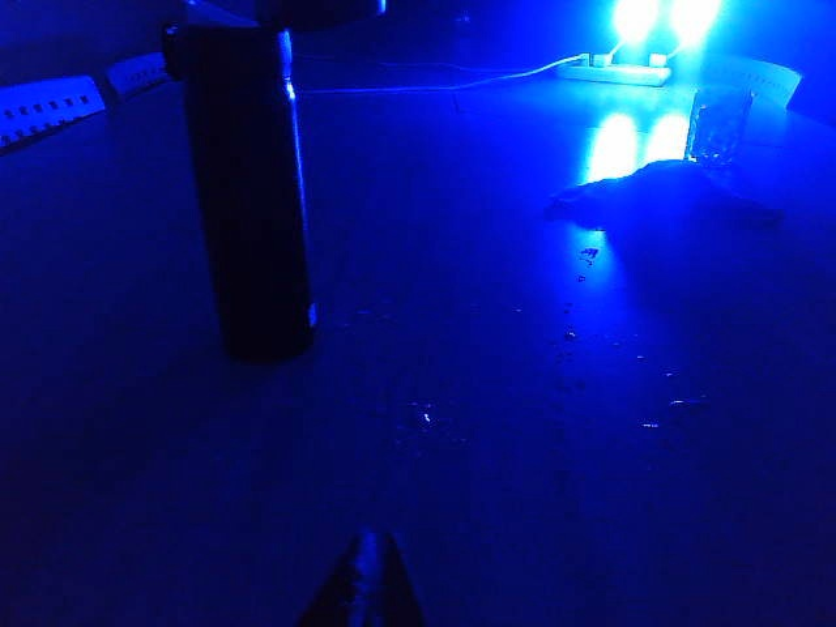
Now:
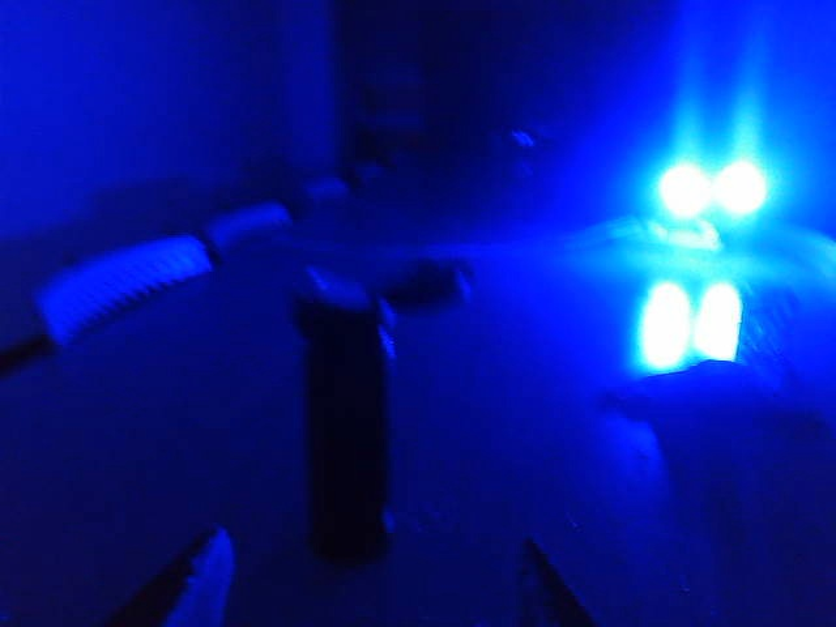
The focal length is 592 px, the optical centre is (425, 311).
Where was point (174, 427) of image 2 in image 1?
[63, 251]
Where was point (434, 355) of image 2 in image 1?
[367, 178]
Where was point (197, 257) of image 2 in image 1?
[90, 96]
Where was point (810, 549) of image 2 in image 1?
[770, 319]
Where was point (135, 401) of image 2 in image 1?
[16, 230]
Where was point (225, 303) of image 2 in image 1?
[125, 140]
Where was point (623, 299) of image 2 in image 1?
[570, 124]
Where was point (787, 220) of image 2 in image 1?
[736, 44]
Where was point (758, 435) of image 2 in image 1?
[711, 229]
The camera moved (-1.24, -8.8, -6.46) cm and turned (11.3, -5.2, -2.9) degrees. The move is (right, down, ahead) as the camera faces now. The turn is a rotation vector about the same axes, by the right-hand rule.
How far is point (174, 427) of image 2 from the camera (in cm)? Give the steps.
In image 1: (63, 251)
Lens distortion: small
Corrected for the turn = (63, 251) rotated by (-11.3, 5.2, 2.9) degrees = (135, 352)
Shift in y = 352 − 427 = -75 px
Pixels from centre = 352 − 311 = 41 px
Depth = (focal length × move down − pixels from centre × move ahead) / shift = (592 × (-8.8) − 41 × (-6.46)) / (-75) = (-5209.6 − (-264.86)) / (-75) = -4944.74 / (-75) = 65.9 cm
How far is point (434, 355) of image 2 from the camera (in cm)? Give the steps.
In image 1: (367, 178)
Lens distortion: small
Corrected for the turn = (367, 178) rotated by (-11.3, 5.2, 2.9) degrees = (426, 296)
Shift in y = 296 − 355 = -59 px
Pixels from centre = 296 − 311 = -15 px
Depth = (focal length × move down − pixels from centre × move ahead) / shift = (592 × (-8.8) − (-15) × (-6.46)) / (-59) = (-5209.6 − 96.9) / (-59) = -5306.5 / (-59) = 89.9 cm
